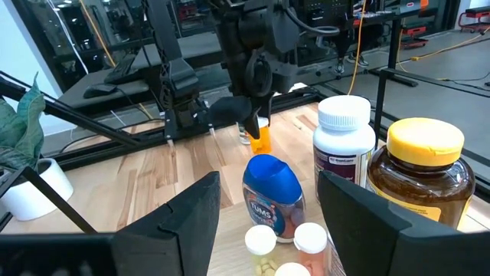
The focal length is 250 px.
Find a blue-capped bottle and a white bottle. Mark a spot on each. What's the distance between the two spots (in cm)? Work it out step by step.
Blue-capped bottle: at (272, 192), depth: about 23.1 cm
White bottle: at (344, 137), depth: about 24.2 cm
Difference across the image: about 8.8 cm
Depth difference = 24.2 - 23.1 = 1.1 cm
Straight-line distance = sqrt(difference across the image^2 + depth difference^2) = sqrt(8.8^2 + 1.1^2) = 8.9 cm
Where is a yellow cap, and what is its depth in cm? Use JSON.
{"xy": [426, 141], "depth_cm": 16.7}
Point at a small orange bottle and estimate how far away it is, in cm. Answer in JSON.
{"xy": [259, 144], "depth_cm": 47.9}
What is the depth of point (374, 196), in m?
0.078
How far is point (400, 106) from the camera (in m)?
2.314
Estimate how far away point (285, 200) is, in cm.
23.0
